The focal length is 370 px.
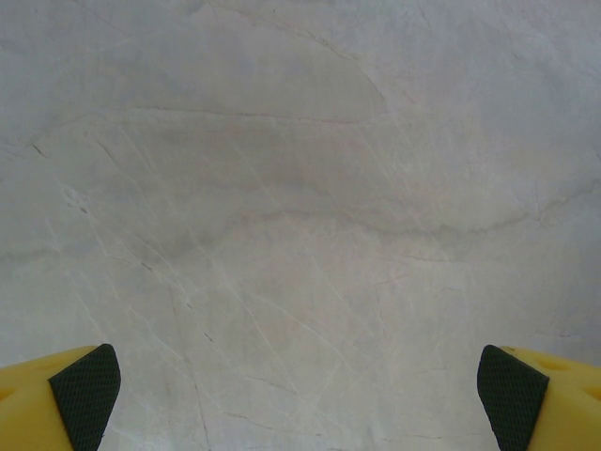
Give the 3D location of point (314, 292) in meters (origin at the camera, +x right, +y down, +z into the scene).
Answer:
(0.009, 0.031, 0.171)

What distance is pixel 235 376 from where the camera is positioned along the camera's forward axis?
15.8cm

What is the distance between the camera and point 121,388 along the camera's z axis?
0.474ft

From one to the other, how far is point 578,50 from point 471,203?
0.136m

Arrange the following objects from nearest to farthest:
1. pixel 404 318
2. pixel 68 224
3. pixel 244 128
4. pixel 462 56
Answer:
pixel 68 224 → pixel 244 128 → pixel 404 318 → pixel 462 56

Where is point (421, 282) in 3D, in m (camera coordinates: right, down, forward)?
(0.065, 0.029, 0.189)

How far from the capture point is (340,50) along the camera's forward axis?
0.598 ft

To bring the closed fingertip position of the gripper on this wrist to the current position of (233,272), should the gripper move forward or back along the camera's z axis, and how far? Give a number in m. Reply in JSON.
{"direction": "forward", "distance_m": 0.068}

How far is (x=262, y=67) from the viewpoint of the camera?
169 mm

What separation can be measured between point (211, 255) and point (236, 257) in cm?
1.1

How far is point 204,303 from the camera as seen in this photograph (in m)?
0.156

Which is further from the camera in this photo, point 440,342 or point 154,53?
point 440,342

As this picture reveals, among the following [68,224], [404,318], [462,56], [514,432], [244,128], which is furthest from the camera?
[462,56]

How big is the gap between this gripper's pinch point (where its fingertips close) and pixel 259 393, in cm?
8.0

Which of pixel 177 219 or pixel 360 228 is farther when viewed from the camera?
pixel 360 228

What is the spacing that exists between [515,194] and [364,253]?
10.4 centimetres

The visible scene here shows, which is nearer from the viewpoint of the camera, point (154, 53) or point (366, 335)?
point (154, 53)

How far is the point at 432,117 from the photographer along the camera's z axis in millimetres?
197

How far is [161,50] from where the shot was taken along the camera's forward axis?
0.156 metres

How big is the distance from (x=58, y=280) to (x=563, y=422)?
0.518 ft

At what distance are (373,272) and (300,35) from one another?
0.120 meters

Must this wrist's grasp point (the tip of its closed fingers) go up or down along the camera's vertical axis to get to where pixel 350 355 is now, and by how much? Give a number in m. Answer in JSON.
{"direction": "down", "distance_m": 0.026}

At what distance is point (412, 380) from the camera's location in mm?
185

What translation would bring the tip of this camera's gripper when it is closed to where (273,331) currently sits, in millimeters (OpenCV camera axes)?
(-10, 11, 72)

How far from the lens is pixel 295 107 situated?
0.569 feet

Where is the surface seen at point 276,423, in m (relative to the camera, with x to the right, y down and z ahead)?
(-0.008, 0.087, 0.163)

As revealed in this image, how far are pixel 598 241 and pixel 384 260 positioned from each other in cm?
15.7
